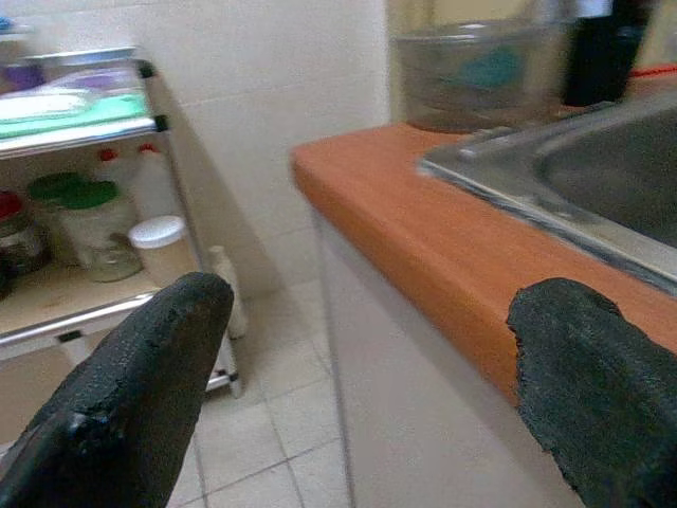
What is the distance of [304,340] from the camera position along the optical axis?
4.041 ft

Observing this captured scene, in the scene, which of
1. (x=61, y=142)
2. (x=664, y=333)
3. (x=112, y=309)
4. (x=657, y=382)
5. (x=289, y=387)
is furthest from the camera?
(x=289, y=387)

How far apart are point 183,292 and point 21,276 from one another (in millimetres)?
1135

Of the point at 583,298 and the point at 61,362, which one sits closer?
the point at 583,298

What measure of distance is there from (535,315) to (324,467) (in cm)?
94.5

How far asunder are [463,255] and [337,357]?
31.7 cm

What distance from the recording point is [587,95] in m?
0.40

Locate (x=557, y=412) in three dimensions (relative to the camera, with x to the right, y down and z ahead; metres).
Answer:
(0.041, 0.031, 0.078)

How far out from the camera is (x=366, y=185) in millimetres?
300

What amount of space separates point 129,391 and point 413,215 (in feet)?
0.69

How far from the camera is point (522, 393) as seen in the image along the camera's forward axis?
3.57 inches

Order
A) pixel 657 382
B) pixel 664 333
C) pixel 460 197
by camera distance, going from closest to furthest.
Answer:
pixel 657 382 < pixel 664 333 < pixel 460 197

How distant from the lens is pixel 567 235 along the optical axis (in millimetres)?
210

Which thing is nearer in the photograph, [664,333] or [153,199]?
[664,333]

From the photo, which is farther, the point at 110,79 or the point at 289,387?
the point at 289,387

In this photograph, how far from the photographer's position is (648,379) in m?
0.06

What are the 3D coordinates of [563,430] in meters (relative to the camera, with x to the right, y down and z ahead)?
(0.041, 0.033, 0.077)

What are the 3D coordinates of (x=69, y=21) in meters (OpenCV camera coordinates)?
(-0.583, -0.493, 0.927)

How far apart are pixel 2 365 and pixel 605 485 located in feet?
3.42

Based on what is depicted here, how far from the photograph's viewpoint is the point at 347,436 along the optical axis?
577mm

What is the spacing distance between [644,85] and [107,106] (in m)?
0.82

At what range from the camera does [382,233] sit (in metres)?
0.25

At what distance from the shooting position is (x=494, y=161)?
0.30m
